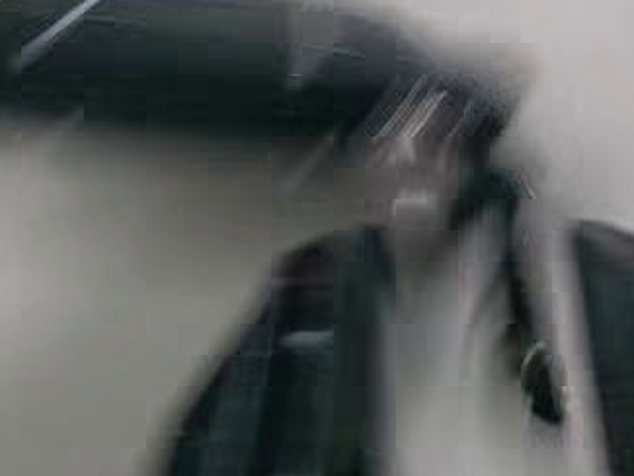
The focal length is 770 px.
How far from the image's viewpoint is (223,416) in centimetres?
6.7

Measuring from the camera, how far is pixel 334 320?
0.07 meters

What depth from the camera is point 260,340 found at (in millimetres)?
74

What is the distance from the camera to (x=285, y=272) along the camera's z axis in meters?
0.09
